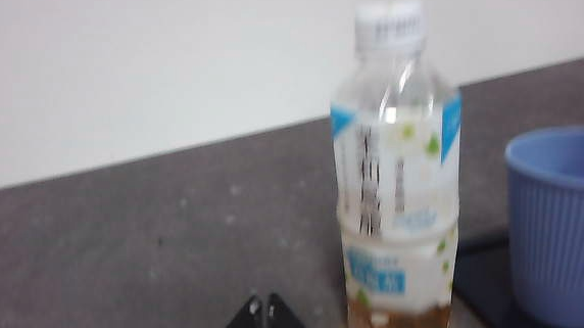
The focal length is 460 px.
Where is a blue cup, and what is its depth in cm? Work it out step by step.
Position in the image: (544, 156)
Edge pixels: (544, 129), (544, 322)
Span in pixels = 322 - 129 = 193 px
Real span ~ 12.3 cm
Distance from the camera = focal length * real span / span in pixels = 460 * 12.3 / 193 = 29.3 cm
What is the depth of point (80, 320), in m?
0.379
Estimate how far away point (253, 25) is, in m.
0.659
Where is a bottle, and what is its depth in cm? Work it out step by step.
Position in the image: (394, 112)
Edge pixels: (338, 189), (457, 189)
Span in pixels = 457 - 338 = 119 px
Real span ~ 6.0 cm
Distance from the camera = focal length * real span / span in pixels = 460 * 6.0 / 119 = 23.2 cm
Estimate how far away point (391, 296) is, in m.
0.256
